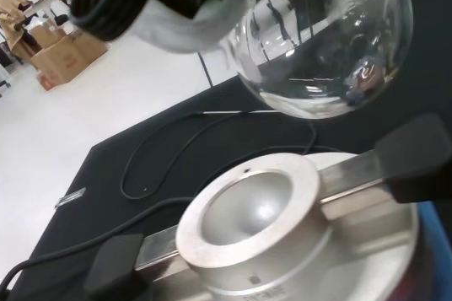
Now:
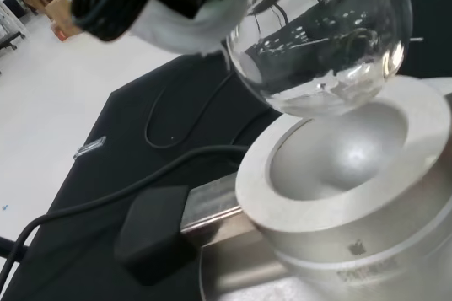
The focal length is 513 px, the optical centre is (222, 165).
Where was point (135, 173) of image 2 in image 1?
[110, 221]
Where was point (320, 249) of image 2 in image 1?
[230, 280]
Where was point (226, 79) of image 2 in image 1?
[195, 136]
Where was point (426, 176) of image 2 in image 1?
[298, 227]
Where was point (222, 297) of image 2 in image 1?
out of view
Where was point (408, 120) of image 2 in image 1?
[293, 186]
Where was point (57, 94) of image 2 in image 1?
[41, 142]
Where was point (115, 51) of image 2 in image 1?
[99, 100]
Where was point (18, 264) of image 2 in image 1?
out of view
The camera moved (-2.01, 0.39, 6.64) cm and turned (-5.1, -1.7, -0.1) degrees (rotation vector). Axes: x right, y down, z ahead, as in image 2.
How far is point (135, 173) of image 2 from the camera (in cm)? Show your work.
Match in image 1: (110, 221)
Lens distortion: small
With the camera's turn undone = (110, 221) rotated by (5.1, 1.7, 0.1) degrees = (126, 175)
Disparity in x = 126 - 135 = -9 px, too small to triangulate
Depth by eye ≈ 52.5 cm
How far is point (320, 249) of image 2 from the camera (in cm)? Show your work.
Match in image 1: (230, 280)
Lens distortion: small
With the camera's turn undone = (230, 280) rotated by (5.1, 1.7, 0.1) degrees = (245, 233)
Disparity in x = 245 - 320 = -75 px
Pixels from centre = 245 - 222 = 23 px
Depth = (focal length × move right - pixels from centre × move ahead) / disparity = (513 × (-2.01) - 23 × 6.64) / (-75) = (-1031.13 - 152.72) / (-75) = -1183.85 / (-75) = 15.8 cm
